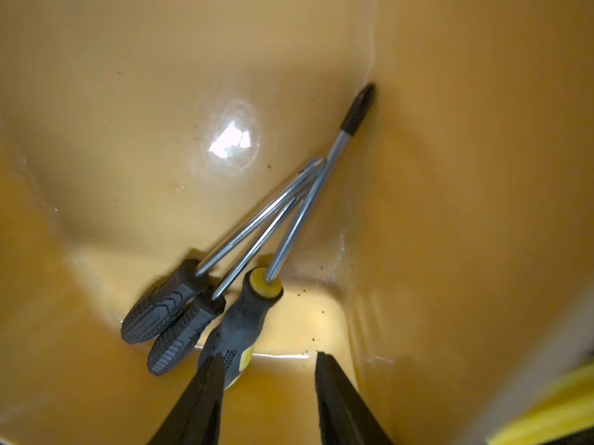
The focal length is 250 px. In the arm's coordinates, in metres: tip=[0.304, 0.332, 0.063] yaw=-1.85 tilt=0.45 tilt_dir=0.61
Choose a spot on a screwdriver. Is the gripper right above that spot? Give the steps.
Screwdriver: at (159, 306)
Going straight down, the gripper lands at: (300, 313)
Error right in the image ≈ -0.067 m
Error up in the image ≈ 0.005 m
Image right, in the arm's axes = (cos(yaw), sin(yaw)) = (cos(-1.85), sin(-1.85)) = (-0.276, -0.961)
Image up, in the arm's axes = (-sin(yaw), cos(yaw)) = (0.961, -0.276)
Move = error right × image right + error up × image up = -0.067 × (-0.276, -0.961) + 0.005 × (0.961, -0.276) = (0.023, 0.063) m
Goal = tip + move = (0.304, 0.332) + (0.023, 0.063) = (0.327, 0.395) m
Distance to move = √(0.023² + 0.063²) = 0.067 m
Lined up (within 0.02 m)? 0.067 ≥ 0.02, so no
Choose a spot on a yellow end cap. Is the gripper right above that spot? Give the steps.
Yellow end cap: at (267, 291)
Going straight down, the gripper lands at: (300, 313)
Error right in the image ≈ -0.011 m
Error up in the image ≈ 0.018 m
Image right, in the arm's axes = (cos(yaw), sin(yaw)) = (cos(-1.85), sin(-1.85)) = (-0.276, -0.961)
Image up, in the arm's axes = (-sin(yaw), cos(yaw)) = (0.961, -0.276)
Move = error right × image right + error up × image up = -0.011 × (-0.276, -0.961) + 0.018 × (0.961, -0.276) = (0.020, 0.006) m
Goal = tip + move = (0.304, 0.332) + (0.020, 0.006) = (0.324, 0.338) m
Distance to move = √(0.020² + 0.006²) = 0.021 m
Lined up (within 0.02 m)? 0.021 ≥ 0.02, so no
